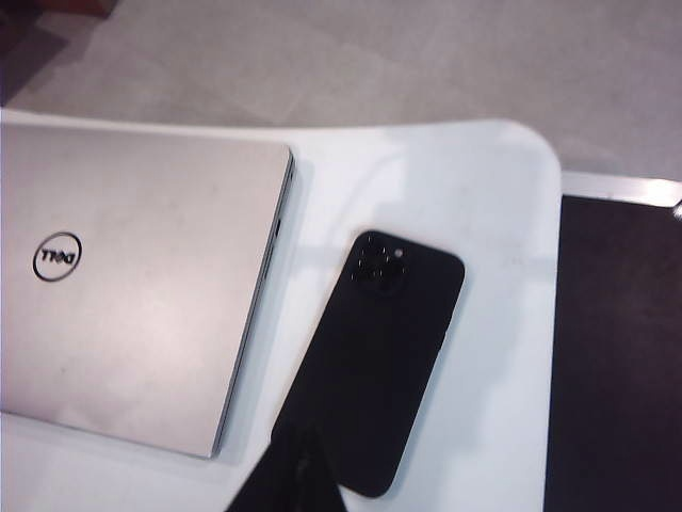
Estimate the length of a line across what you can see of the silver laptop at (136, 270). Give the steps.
True size ≈ 23.0 cm
Edges: (123, 437), (148, 134)
Apparent size = sqrt((148 - 123)^2 + (437 - 134)^2) = 304 px
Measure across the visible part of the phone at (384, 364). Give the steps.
True size ≈ 7.8 cm
Edges: (313, 336), (427, 382)
Apparent size = sqrt((427 - 313)^2 + (382 - 336)^2) = 123 px
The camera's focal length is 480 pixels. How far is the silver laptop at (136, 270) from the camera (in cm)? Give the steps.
Distance from the camera = focal length * true size / apparent size = 480 * 23.0 / 304 = 36.3 cm
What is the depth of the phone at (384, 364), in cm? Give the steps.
Distance from the camera = focal length * true size / apparent size = 480 * 7.8 / 123 = 30.4 cm
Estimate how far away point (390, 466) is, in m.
0.29
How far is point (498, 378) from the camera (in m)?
0.30
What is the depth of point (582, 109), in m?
1.11
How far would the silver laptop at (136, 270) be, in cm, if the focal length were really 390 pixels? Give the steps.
Distance from the camera = focal length * true size / apparent size = 390 * 23.0 / 304 = 29.5 cm
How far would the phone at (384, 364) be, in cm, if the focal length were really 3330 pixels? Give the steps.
Distance from the camera = focal length * true size / apparent size = 3330 * 7.8 / 123 = 211.2 cm
